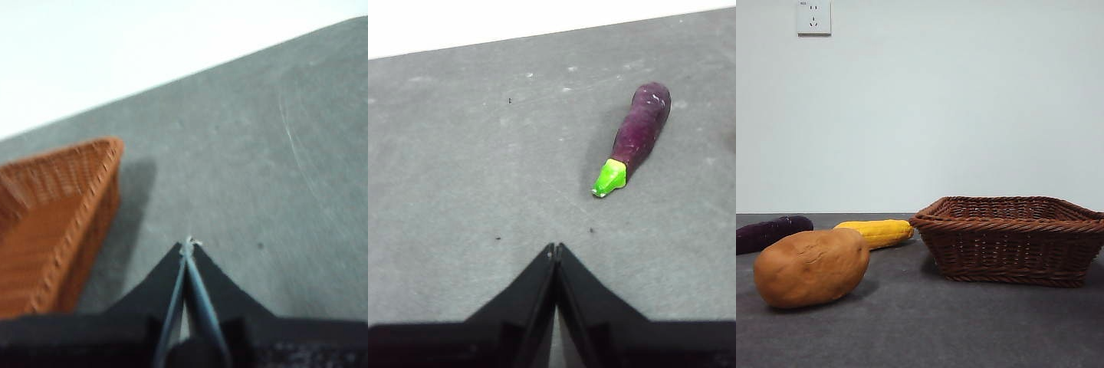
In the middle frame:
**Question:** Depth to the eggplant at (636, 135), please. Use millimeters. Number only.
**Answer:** 312

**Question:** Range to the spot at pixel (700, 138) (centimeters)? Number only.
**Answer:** 34.7

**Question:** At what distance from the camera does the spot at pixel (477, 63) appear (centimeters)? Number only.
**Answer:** 60.0

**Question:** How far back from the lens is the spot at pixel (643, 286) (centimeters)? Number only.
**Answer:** 22.5

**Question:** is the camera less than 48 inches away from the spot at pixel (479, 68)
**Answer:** Yes

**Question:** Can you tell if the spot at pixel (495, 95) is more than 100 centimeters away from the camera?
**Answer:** No

